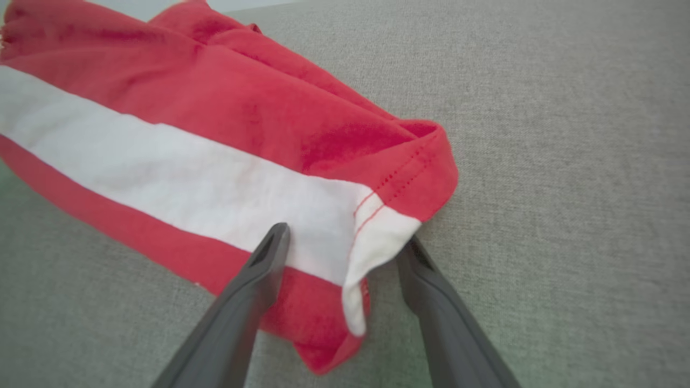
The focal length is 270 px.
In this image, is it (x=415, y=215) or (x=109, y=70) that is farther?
(x=109, y=70)

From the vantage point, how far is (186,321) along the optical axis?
105mm

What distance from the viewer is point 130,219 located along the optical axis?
102 mm

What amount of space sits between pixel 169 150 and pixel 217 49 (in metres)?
0.051

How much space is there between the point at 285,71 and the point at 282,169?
43 millimetres

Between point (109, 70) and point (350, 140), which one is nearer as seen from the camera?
point (350, 140)

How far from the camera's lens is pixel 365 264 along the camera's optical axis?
6.9 cm

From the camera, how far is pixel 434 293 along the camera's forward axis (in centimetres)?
7.2

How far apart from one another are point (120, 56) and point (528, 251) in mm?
204

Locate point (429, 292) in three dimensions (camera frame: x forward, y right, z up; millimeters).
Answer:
(73, 24, -28)

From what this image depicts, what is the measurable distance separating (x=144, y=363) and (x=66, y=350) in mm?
44

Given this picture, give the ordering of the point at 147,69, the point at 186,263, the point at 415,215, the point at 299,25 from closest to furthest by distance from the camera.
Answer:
the point at 415,215 → the point at 186,263 → the point at 147,69 → the point at 299,25

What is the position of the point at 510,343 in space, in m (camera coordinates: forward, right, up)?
(0.083, 0.054, -0.048)

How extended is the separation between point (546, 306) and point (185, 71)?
0.173 meters

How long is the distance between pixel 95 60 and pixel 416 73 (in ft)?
0.571

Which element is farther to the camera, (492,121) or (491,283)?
(492,121)

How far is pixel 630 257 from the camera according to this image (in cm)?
8.9

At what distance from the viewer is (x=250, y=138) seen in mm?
105

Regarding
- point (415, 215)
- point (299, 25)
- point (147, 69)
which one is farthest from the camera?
point (299, 25)

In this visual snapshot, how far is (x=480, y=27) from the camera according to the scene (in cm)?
18.3

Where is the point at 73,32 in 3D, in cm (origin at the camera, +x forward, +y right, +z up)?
(13.3, -14.6, 8.7)

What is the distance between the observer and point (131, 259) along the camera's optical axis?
0.124 meters

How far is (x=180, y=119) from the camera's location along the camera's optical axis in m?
0.110
